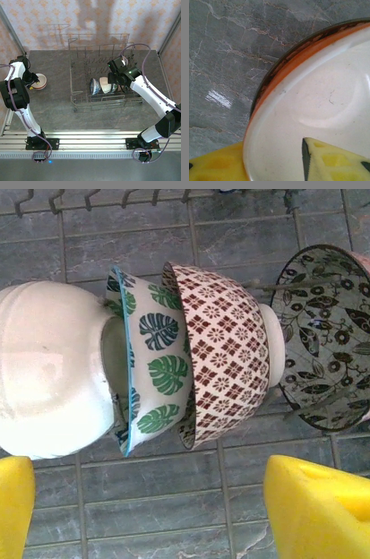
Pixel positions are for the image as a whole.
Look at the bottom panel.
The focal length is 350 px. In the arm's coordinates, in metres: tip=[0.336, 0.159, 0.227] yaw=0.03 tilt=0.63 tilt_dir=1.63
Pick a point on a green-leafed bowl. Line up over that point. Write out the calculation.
Green-leafed bowl: at (155, 370)
Spot straight below the gripper: (152, 436)
Error right in the picture ≈ 0.001 m
Error up in the picture ≈ 0.035 m
Picture right, in the arm's axes = (cos(yaw), sin(yaw)) = (cos(0.03), sin(0.03)) = (1.000, 0.030)
Picture up, in the arm's axes = (-sin(yaw), cos(yaw)) = (-0.030, 1.000)
Move = error right × picture right + error up × picture up = 0.001 × (1.000, 0.030) + 0.035 × (-0.030, 1.000) = (0.000, 0.035) m
Goal = tip + move = (0.336, 0.159) + (0.000, 0.035) = (0.336, 0.194) m
Distance to move = √(0.000² + 0.035²) = 0.035 m
Lined up to begin with (within 0.02 m)? 0.035 ≥ 0.02, so no
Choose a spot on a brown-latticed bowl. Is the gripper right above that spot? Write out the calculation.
Brown-latticed bowl: at (221, 362)
Spot straight below the gripper: (152, 436)
Error right in the picture ≈ 0.034 m
Error up in the picture ≈ 0.038 m
Picture right, in the arm's axes = (cos(yaw), sin(yaw)) = (cos(0.03), sin(0.03)) = (1.000, 0.030)
Picture up, in the arm's axes = (-sin(yaw), cos(yaw)) = (-0.030, 1.000)
Move = error right × picture right + error up × picture up = 0.034 × (1.000, 0.030) + 0.038 × (-0.030, 1.000) = (0.033, 0.039) m
Goal = tip + move = (0.336, 0.159) + (0.033, 0.039) = (0.369, 0.198) m
Distance to move = √(0.033² + 0.039²) = 0.051 m
Lined up (within 0.02 m)? 0.051 ≥ 0.02, so no
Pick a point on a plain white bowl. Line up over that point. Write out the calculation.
Plain white bowl: at (42, 381)
Spot straight below the gripper: (152, 436)
Error right in the picture ≈ -0.056 m
Error up in the picture ≈ 0.030 m
Picture right, in the arm's axes = (cos(yaw), sin(yaw)) = (cos(0.03), sin(0.03)) = (1.000, 0.030)
Picture up, in the arm's axes = (-sin(yaw), cos(yaw)) = (-0.030, 1.000)
Move = error right × picture right + error up × picture up = -0.056 × (1.000, 0.030) + 0.030 × (-0.030, 1.000) = (-0.057, 0.028) m
Goal = tip + move = (0.336, 0.159) + (-0.057, 0.028) = (0.279, 0.187) m
Distance to move = √((-0.057)² + 0.028²) = 0.064 m
Lined up to begin with (within 0.02 m)? 0.064 ≥ 0.02, so no
